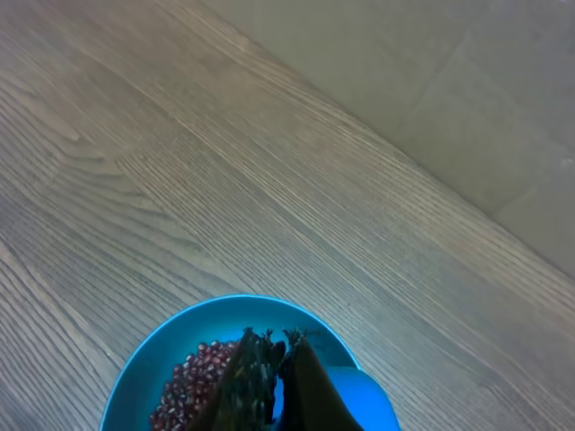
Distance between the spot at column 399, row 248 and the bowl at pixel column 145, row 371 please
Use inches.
10.9
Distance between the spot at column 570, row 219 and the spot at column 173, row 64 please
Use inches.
18.9
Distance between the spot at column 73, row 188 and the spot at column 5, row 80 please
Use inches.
6.6
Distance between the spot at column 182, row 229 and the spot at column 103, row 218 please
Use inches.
3.1
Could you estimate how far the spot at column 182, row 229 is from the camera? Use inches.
15.3
